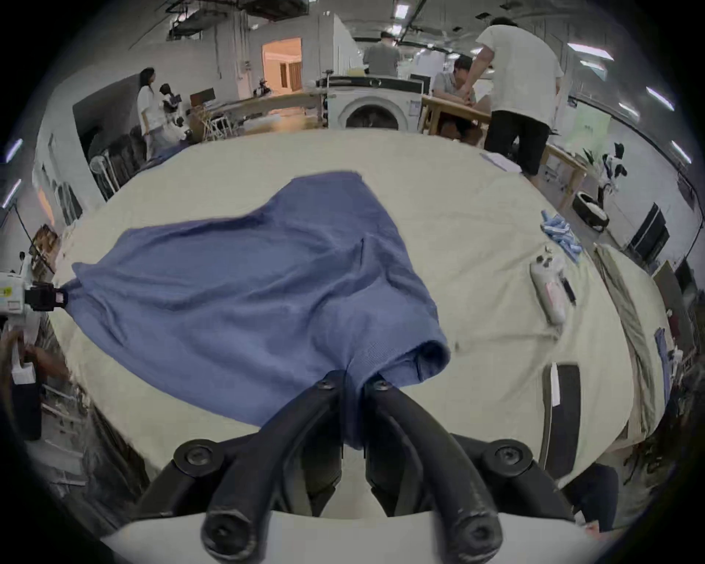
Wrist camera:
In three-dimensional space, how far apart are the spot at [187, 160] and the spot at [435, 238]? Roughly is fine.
roughly 103 cm
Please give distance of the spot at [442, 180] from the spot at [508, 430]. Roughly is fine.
roughly 51 cm
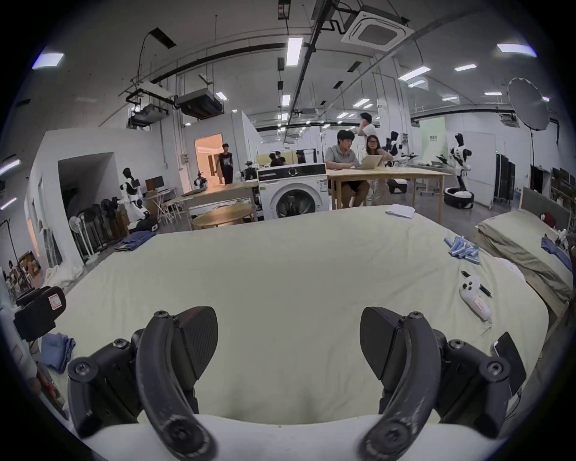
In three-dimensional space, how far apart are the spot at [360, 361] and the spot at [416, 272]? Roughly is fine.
roughly 32 cm
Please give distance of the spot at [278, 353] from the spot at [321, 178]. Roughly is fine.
roughly 134 cm
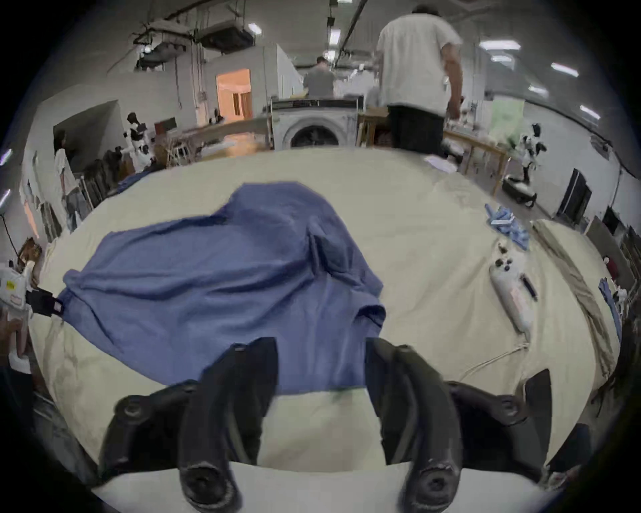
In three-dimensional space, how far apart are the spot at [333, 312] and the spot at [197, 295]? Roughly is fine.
roughly 15 cm
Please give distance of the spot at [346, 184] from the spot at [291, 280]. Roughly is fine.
roughly 32 cm
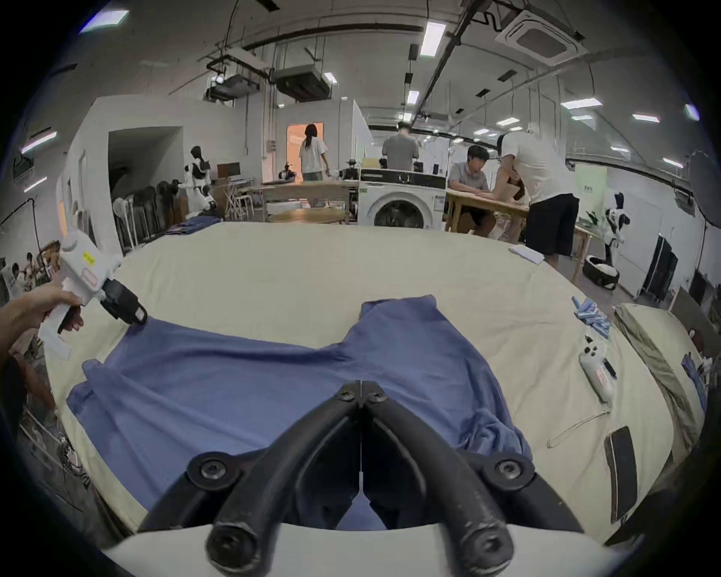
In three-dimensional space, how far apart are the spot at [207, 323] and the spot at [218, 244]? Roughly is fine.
roughly 52 cm
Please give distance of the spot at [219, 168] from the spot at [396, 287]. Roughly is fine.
roughly 559 cm
